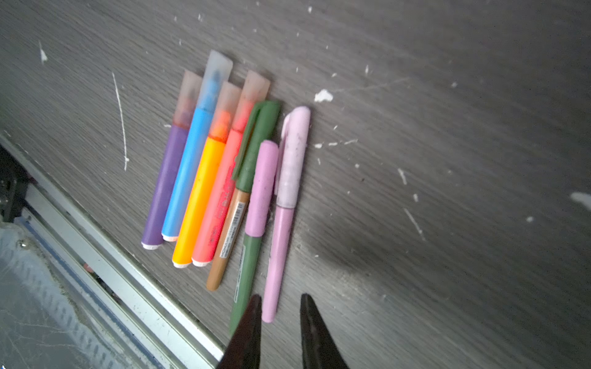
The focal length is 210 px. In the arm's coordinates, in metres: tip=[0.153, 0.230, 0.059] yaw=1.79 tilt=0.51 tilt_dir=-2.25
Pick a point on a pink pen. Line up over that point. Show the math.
Pink pen: pixel (281, 249)
Going straight down, the gripper lands at: (311, 261)
Offset right in the picture ≈ -0.016 m
Offset up in the picture ≈ 0.010 m
Picture right, in the arm's axes = (cos(yaw), sin(yaw)) = (cos(1.79), sin(1.79)) = (-0.217, 0.976)
Picture up, in the arm's axes = (-sin(yaw), cos(yaw)) = (-0.976, -0.217)
Move = offset right * picture right + offset up * picture up = -0.016 * (-0.217, 0.976) + 0.010 * (-0.976, -0.217) = (-0.006, -0.018) m
Target = tip + move = (0.153, 0.230) + (-0.006, -0.018) = (0.147, 0.212) m
Length of the move = sqrt((-0.006)^2 + (-0.018)^2) = 0.019 m
Lined up already (within 0.02 m)? 0.019 < 0.02, so yes
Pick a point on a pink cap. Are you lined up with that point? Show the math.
Pink cap: pixel (262, 188)
Going straight down, the gripper lands at: (311, 261)
Offset right in the picture ≈ -0.025 m
Offset up in the picture ≈ 0.047 m
Picture right, in the arm's axes = (cos(yaw), sin(yaw)) = (cos(1.79), sin(1.79)) = (-0.217, 0.976)
Picture up, in the arm's axes = (-sin(yaw), cos(yaw)) = (-0.976, -0.217)
Move = offset right * picture right + offset up * picture up = -0.025 * (-0.217, 0.976) + 0.047 * (-0.976, -0.217) = (-0.040, -0.035) m
Target = tip + move = (0.153, 0.230) + (-0.040, -0.035) = (0.113, 0.195) m
Length of the move = sqrt((-0.040)^2 + (-0.035)^2) = 0.053 m
Lined up (within 0.02 m)? 0.053 >= 0.02, so no
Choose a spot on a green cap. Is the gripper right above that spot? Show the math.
Green cap: pixel (259, 143)
Going straight down, the gripper lands at: (311, 261)
Offset right in the picture ≈ -0.030 m
Offset up in the picture ≈ 0.073 m
Picture right, in the arm's axes = (cos(yaw), sin(yaw)) = (cos(1.79), sin(1.79)) = (-0.217, 0.976)
Picture up, in the arm's axes = (-sin(yaw), cos(yaw)) = (-0.976, -0.217)
Move = offset right * picture right + offset up * picture up = -0.030 * (-0.217, 0.976) + 0.073 * (-0.976, -0.217) = (-0.065, -0.045) m
Target = tip + move = (0.153, 0.230) + (-0.065, -0.045) = (0.088, 0.185) m
Length of the move = sqrt((-0.065)^2 + (-0.045)^2) = 0.079 m
Lined up (within 0.02 m)? 0.079 >= 0.02, so no
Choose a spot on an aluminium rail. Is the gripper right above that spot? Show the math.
Aluminium rail: pixel (105, 255)
Going straight down, the gripper lands at: (311, 261)
Offset right in the picture ≈ -0.203 m
Offset up in the picture ≈ -0.021 m, ignoring height (the point only appears above the landing spot because of the viewpoint)
Picture right, in the arm's axes = (cos(yaw), sin(yaw)) = (cos(1.79), sin(1.79)) = (-0.217, 0.976)
Picture up, in the arm's axes = (-sin(yaw), cos(yaw)) = (-0.976, -0.217)
Move = offset right * picture right + offset up * picture up = -0.203 * (-0.217, 0.976) + (-0.021) * (-0.976, -0.217) = (0.065, -0.194) m
Target = tip + move = (0.153, 0.230) + (0.065, -0.194) = (0.218, 0.036) m
Length of the move = sqrt(0.065^2 + (-0.194)^2) = 0.205 m
Lined up (within 0.02 m)? 0.205 >= 0.02, so no
